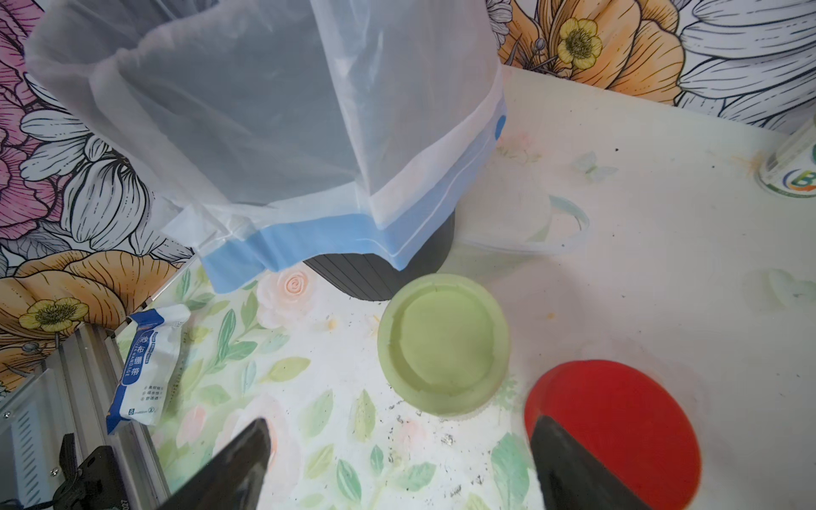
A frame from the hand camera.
Q1. If a curtain were drawn across the photo starting from the left edge, would the printed white butterfly be hidden before the centre is?
A1. no

Q2. If the printed white butterfly is struck on the side facing away from the pale green lid, which way does it get knocked from the camera's view, left or right?
A2. left

Q3. Looking from the bottom of the picture upward, is the printed white butterfly seen later than the pale green lid?
A3. yes

Q4. Turn the image a quarter turn anticlockwise: which of the pale green lid or the printed white butterfly is then nearer the left-hand edge?
A4. the printed white butterfly

Q5. If a sensor reports each object's distance from the lens in meters, which reading would be lower, the pale green lid or the printed white butterfly?
A5. the pale green lid

